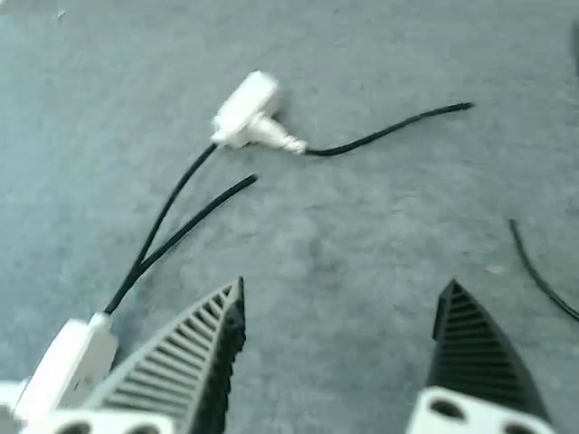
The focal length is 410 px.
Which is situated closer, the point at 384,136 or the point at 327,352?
the point at 327,352

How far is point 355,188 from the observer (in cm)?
26.1

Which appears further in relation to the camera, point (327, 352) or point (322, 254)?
point (322, 254)

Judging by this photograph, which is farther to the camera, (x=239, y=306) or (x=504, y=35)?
(x=504, y=35)

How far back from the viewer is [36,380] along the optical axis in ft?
0.631

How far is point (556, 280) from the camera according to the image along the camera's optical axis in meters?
0.221

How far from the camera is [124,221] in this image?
264 mm

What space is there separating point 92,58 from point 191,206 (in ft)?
0.601

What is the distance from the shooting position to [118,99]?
320 mm

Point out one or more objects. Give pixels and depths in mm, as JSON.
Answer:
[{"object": "white outlet socket", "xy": [63, 362], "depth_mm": 195}]

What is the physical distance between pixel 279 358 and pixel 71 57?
31.0cm

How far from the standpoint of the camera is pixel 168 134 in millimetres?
298

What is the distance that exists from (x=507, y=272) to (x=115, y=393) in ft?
0.699

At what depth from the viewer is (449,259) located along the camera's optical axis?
232 mm

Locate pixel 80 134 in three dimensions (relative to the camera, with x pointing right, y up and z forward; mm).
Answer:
(-154, 62, 306)

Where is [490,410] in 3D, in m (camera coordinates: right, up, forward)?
(0.035, -0.033, 0.070)

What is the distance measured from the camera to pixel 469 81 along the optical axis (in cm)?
29.6

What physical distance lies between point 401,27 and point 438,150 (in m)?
0.125
